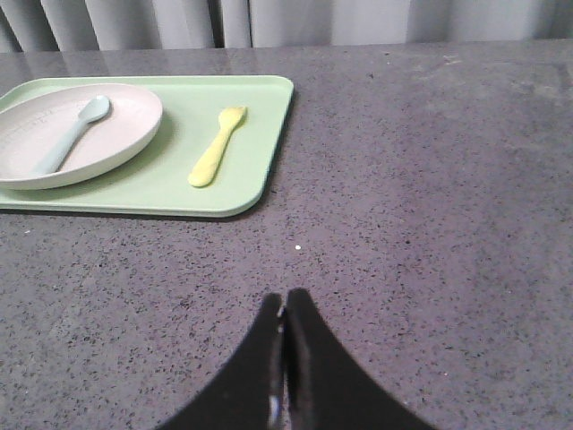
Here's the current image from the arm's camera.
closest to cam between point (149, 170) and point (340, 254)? point (340, 254)
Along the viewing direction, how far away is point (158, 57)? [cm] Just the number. 67.2
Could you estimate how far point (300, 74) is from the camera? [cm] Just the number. 58.4
